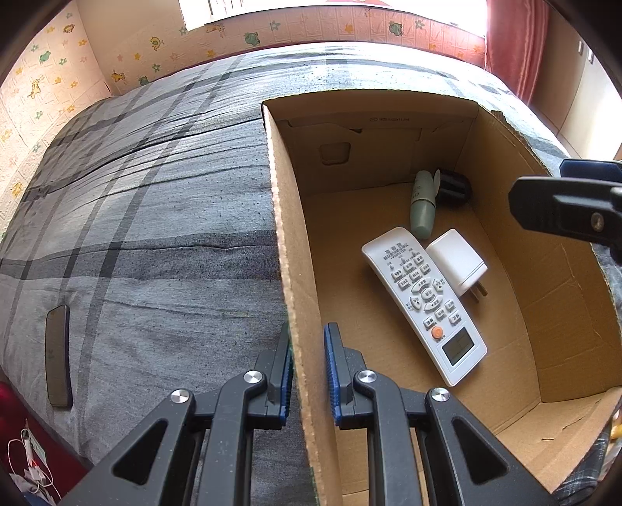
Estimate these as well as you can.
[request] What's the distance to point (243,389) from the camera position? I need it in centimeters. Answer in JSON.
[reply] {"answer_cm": 7.1}
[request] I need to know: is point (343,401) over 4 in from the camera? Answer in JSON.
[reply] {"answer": false}
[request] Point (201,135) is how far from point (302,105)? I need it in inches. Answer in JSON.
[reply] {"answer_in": 11.3}
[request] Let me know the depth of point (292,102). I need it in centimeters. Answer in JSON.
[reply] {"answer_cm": 15.5}
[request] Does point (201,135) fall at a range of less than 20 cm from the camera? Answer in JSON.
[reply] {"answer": false}
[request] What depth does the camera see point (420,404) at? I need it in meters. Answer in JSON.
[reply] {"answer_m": 0.067}
